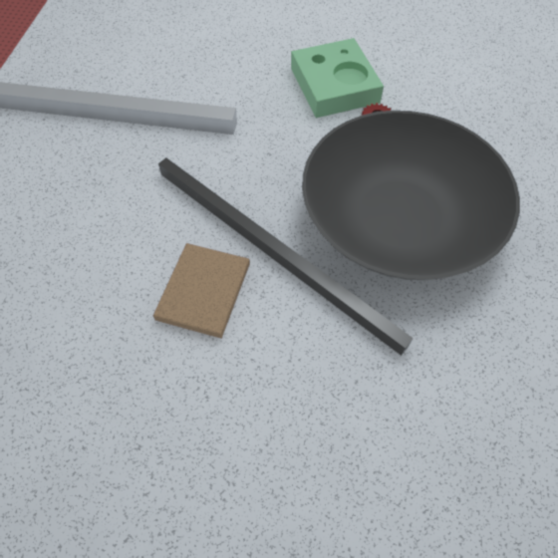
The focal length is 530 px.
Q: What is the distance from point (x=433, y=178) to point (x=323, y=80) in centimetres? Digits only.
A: 15
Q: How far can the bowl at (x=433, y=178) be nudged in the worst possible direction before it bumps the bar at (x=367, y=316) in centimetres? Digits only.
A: 2
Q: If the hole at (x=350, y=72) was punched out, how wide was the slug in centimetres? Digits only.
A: 3
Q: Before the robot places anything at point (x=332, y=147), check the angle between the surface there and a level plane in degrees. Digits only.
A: 58
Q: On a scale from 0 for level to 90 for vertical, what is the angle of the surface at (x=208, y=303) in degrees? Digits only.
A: 0
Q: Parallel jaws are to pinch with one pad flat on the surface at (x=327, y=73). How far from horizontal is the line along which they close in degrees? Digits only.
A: 90
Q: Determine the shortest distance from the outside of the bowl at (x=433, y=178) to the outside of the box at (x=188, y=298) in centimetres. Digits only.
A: 6
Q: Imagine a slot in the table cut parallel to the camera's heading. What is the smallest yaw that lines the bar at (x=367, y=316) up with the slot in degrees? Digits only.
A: 48
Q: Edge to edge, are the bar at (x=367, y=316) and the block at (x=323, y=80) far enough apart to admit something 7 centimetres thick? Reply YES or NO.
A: YES
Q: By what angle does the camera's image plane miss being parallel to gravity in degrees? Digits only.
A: 60
